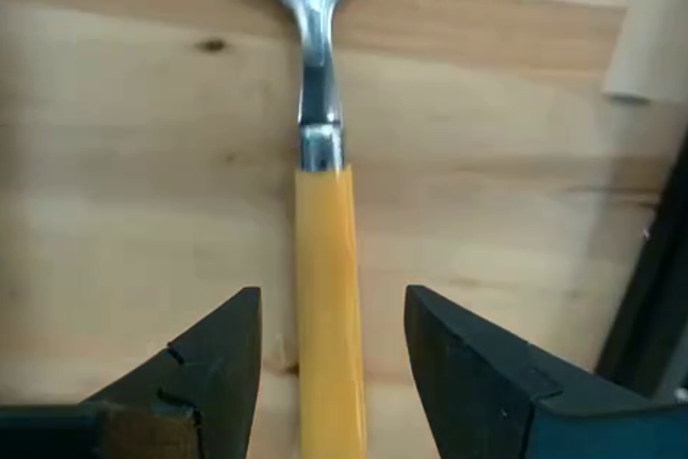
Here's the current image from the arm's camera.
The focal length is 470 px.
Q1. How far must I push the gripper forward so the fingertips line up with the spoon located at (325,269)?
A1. 12 millimeters forward.

